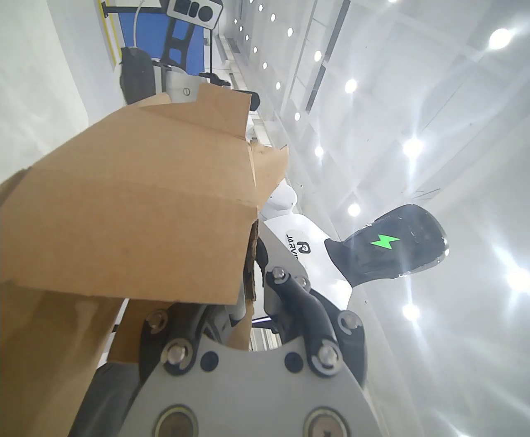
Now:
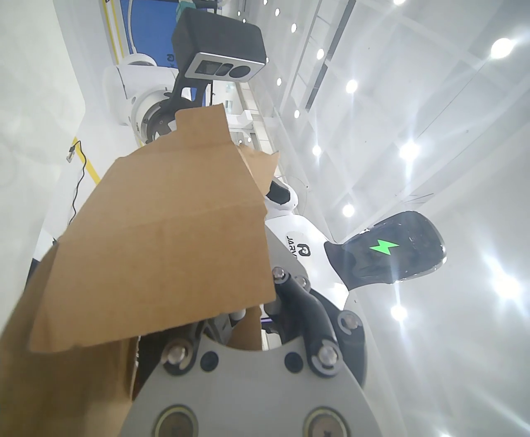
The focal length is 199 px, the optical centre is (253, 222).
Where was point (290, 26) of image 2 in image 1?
[286, 30]
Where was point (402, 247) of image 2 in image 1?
[404, 241]
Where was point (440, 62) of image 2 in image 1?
[439, 56]
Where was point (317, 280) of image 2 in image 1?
[318, 278]
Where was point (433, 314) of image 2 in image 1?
[445, 311]
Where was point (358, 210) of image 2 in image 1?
[364, 209]
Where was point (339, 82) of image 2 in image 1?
[338, 82]
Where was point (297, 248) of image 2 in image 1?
[297, 246]
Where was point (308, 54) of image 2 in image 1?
[306, 56]
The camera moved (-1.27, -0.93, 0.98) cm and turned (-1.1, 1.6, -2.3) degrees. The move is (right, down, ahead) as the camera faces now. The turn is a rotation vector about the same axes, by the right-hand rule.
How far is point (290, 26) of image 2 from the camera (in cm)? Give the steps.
In image 1: (286, 30)
Lens distortion: too large to triangulate
Estimated depth ≈ 511.9 cm
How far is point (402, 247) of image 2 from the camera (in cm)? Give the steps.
In image 1: (404, 241)
Lens distortion: too large to triangulate
Estimated depth ≈ 45.7 cm
